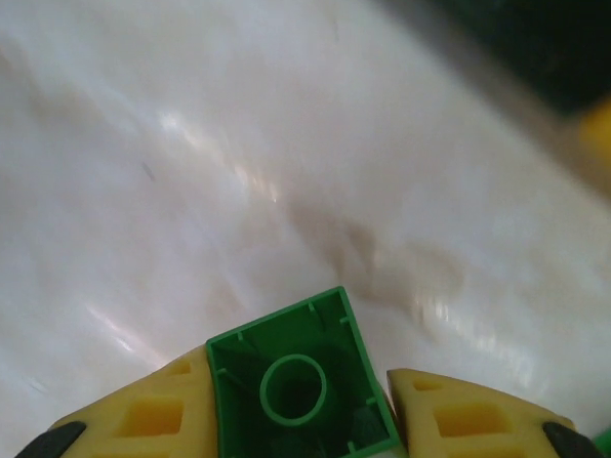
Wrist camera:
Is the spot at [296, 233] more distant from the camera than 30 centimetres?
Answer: no
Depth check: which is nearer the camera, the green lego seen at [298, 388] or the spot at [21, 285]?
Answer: the green lego seen at [298, 388]
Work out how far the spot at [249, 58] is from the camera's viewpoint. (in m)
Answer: 0.125 metres
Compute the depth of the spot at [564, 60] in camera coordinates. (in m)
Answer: 0.120 metres
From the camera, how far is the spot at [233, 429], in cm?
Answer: 6.2 centimetres
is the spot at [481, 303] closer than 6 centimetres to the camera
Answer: no
